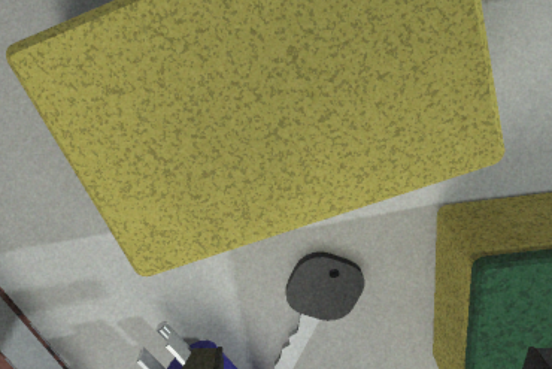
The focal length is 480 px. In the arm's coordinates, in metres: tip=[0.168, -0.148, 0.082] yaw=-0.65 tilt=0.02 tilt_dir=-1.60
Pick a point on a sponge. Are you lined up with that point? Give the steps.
Sponge: at (546, 296)
Where the gripper would land: (338, 222)
Offset right in the image ≈ 0.053 m
Offset up in the image ≈ -0.002 m
Image right, in the arm's axes = (cos(yaw), sin(yaw)) = (cos(-0.65), sin(-0.65)) = (0.796, -0.605)
Image up, in the arm's axes = (-sin(yaw), cos(yaw)) = (0.605, 0.796)
Move = offset right × image right + offset up × image up = 0.053 × (0.796, -0.605) + (-0.002) × (0.605, 0.796) = (0.041, -0.034) m
New position = tip + move = (0.168, -0.148) + (0.041, -0.034) = (0.209, -0.182) m
Distance to move = √(0.041² + (-0.034)²) = 0.053 m
Lined up (within 0.02 m)? 0.053 ≥ 0.02, so no
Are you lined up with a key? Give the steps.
Key: at (318, 299)
Where the gripper would land: (338, 222)
Offset right in the image ≈ -0.006 m
Offset up in the image ≈ -0.030 m
Image right, in the arm's axes = (cos(yaw), sin(yaw)) = (cos(-0.65), sin(-0.65)) = (0.796, -0.605)
Image up, in the arm's axes = (-sin(yaw), cos(yaw)) = (0.605, 0.796)
Move = offset right × image right + offset up × image up = -0.006 × (0.796, -0.605) + (-0.030) × (0.605, 0.796) = (-0.023, -0.020) m
New position = tip + move = (0.168, -0.148) + (-0.023, -0.020) = (0.145, -0.168) m
Distance to move = √((-0.023)² + (-0.020)²) = 0.030 m
Lined up (within 0.02 m)? 0.030 ≥ 0.02, so no
